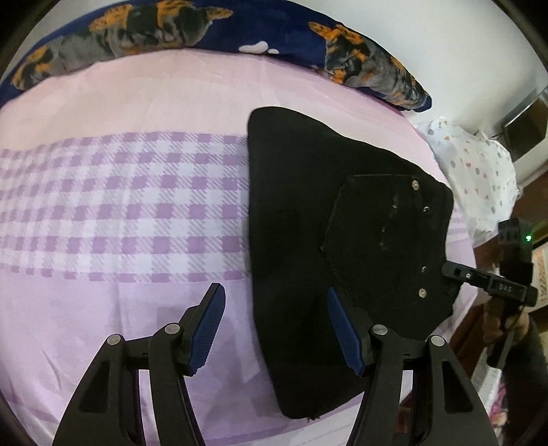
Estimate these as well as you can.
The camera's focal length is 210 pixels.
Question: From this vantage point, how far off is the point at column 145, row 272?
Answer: 4.8 inches

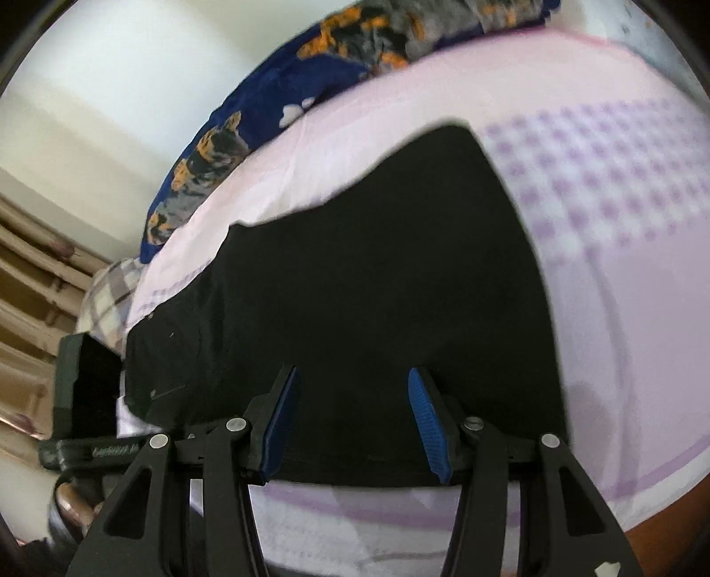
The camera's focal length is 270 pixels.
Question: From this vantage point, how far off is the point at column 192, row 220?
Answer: 19.3 inches

